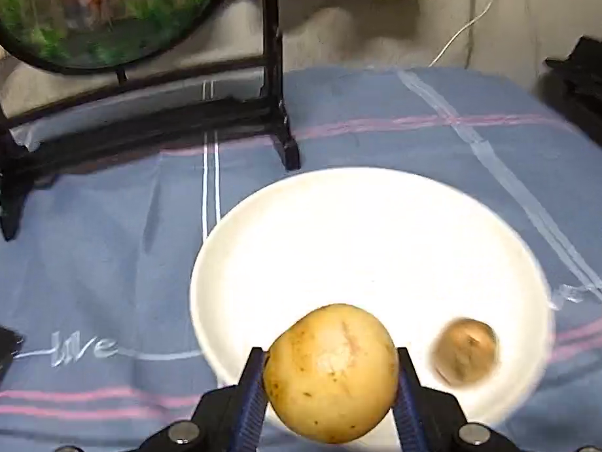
To centre the dark stand @ (23, 168) in a zoomed-in view, which direction should the image itself be dragged, left or right?
1) right
2) left
Answer:
1
Would turning the camera left reduce the error in centring the white oval plate @ (398, 245)?
1) no
2) yes
Answer:
1
Which side of the frame, right or left, is free of the white oval plate @ (398, 245)?
1) left
2) right
Answer:
1
